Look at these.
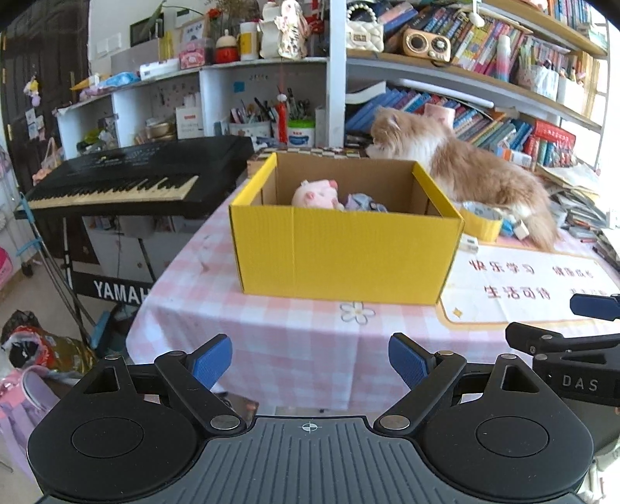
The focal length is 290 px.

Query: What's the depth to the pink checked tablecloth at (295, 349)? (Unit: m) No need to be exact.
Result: 0.32
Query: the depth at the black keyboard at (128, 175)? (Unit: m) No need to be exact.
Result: 0.66
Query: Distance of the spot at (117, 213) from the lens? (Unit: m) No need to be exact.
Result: 0.58
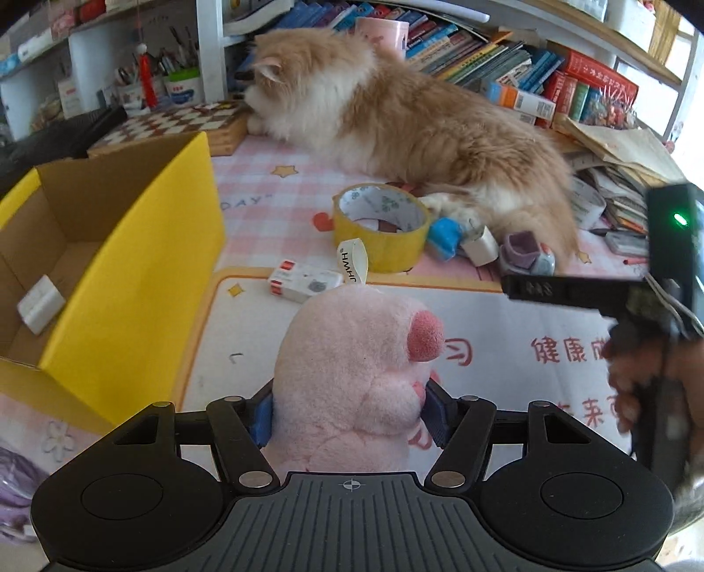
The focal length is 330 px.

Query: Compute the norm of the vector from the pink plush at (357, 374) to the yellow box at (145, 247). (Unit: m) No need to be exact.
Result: 0.14
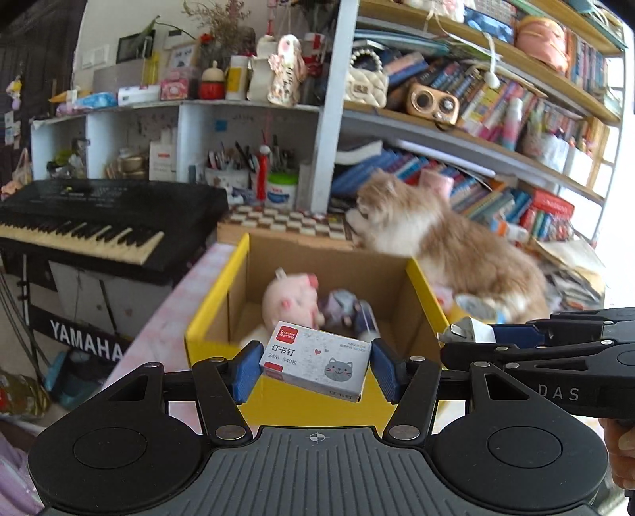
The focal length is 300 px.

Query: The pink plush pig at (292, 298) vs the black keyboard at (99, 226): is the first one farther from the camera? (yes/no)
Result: No
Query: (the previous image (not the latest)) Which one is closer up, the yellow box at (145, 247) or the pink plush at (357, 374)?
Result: pink plush
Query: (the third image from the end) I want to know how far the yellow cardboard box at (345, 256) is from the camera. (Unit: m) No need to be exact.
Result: 0.29
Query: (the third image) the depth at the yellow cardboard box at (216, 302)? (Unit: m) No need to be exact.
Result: 0.27
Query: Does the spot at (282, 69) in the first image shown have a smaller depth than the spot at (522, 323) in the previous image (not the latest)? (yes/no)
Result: No
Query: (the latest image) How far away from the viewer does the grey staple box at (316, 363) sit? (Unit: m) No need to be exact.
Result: 0.13
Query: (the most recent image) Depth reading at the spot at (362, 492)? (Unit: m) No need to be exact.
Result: 0.04
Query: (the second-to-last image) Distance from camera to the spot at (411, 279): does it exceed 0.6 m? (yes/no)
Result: No
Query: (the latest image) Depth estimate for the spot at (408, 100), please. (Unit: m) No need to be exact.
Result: 0.58
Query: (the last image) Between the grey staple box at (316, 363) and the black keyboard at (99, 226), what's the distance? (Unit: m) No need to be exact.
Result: 0.67
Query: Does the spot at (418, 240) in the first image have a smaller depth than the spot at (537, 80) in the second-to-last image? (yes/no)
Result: Yes
